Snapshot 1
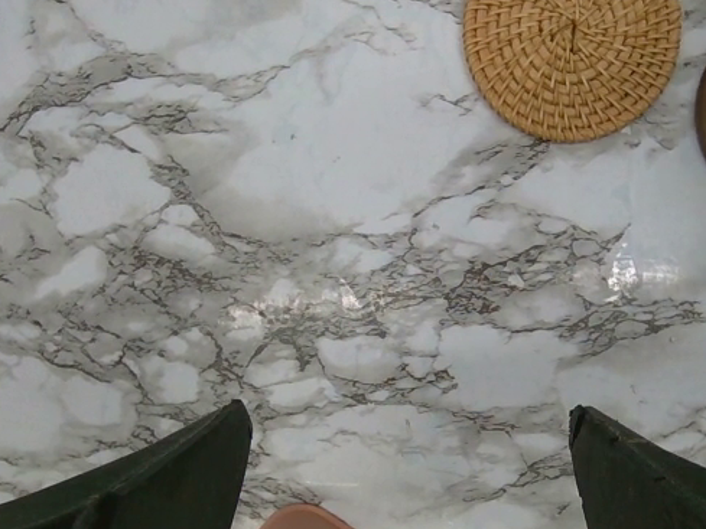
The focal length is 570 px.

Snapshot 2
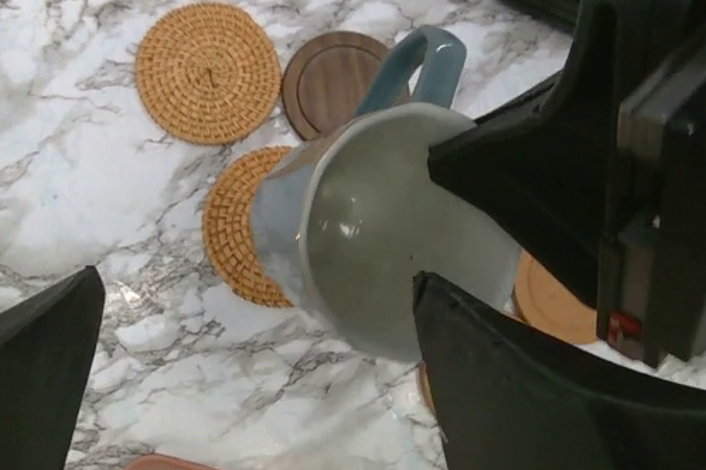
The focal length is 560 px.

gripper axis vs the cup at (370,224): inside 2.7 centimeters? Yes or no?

No.

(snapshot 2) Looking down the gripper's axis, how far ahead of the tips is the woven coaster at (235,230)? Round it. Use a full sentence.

The remaining forward travel before the fingers are even with the woven coaster at (235,230) is 15 centimeters.

